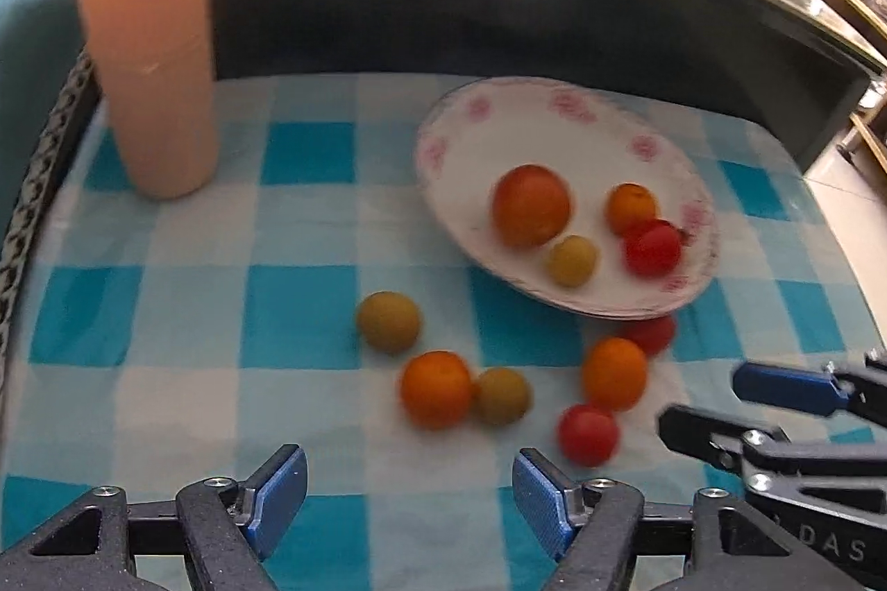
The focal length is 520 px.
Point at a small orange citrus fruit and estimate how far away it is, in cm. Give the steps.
Position in the image: (435, 382)
Opposite edges: (427, 352), (446, 427)
Apparent span = √((446 - 427)² + (427 - 352)²) = 77 px
Physical span ≈ 3.3 cm
Distance from the camera = focal length · physical span / apparent span = 520 · 3.3 / 77 = 22.3 cm
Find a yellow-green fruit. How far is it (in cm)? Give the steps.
Position in the image: (389, 319)
Opposite edges: (357, 310), (419, 333)
Apparent span = √((419 - 357)² + (333 - 310)²) = 66 px
Physical span ≈ 2.9 cm
Distance from the camera = focal length · physical span / apparent span = 520 · 2.9 / 66 = 22.8 cm
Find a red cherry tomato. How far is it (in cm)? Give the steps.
Position in the image: (586, 429)
Opposite edges: (576, 463), (598, 408)
Apparent span = √((598 - 576)² + (463 - 408)²) = 59 px
Physical span ≈ 2.6 cm
Distance from the camera = focal length · physical span / apparent span = 520 · 2.6 / 59 = 22.9 cm
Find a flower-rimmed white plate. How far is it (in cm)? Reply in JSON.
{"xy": [489, 128], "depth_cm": 30.4}
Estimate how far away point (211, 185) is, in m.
0.275
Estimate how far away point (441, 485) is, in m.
0.216
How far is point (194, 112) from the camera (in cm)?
22.8
